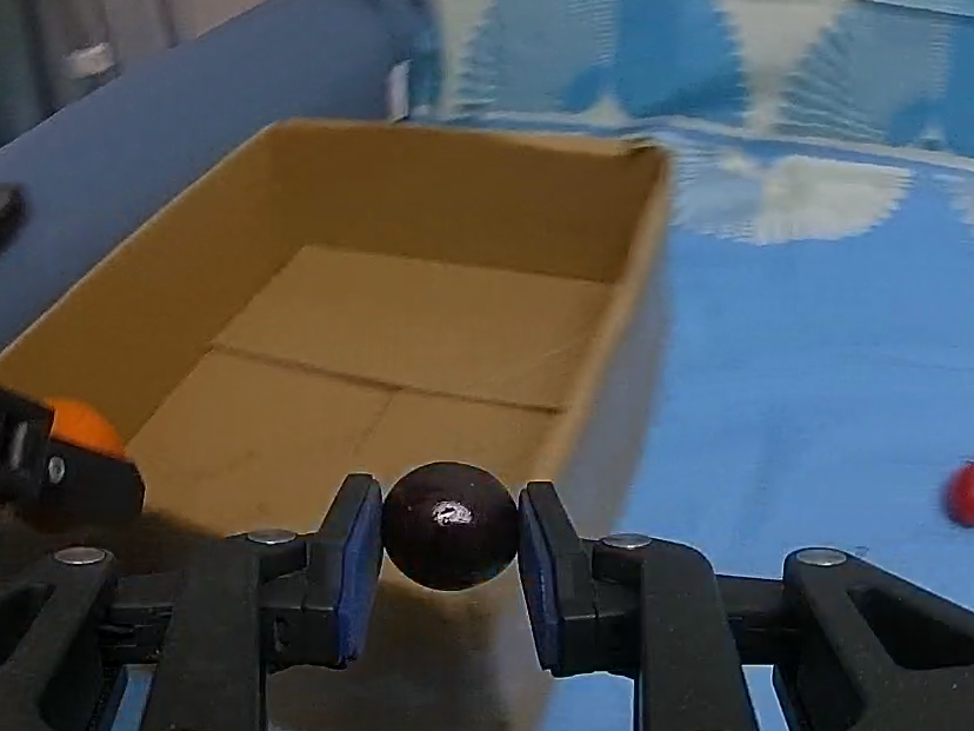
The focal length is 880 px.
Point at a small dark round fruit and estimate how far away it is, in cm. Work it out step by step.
Location: (449, 522)
Edges: (450, 462), (450, 590)
Span in the image = 590 - 462 = 128 px
Real span: about 2.1 cm
Depth = focal length * real span / span in the image = 880 * 2.1 / 128 = 14.4 cm
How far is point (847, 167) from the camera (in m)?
0.696
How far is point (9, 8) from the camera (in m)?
0.905
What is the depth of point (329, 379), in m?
0.531
